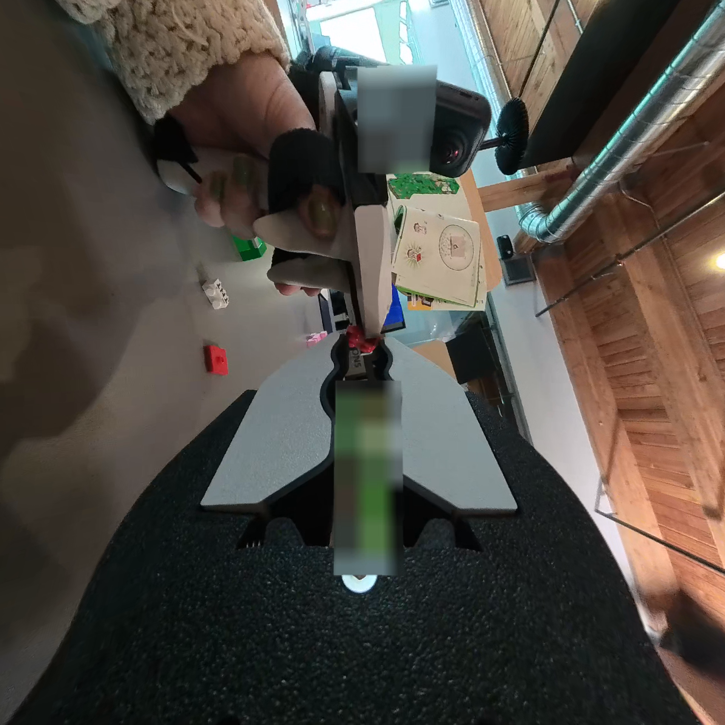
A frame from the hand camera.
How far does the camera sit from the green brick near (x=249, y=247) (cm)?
24.9 cm
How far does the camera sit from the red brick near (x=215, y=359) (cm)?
17.6 cm
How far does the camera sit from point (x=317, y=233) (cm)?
13.7 cm
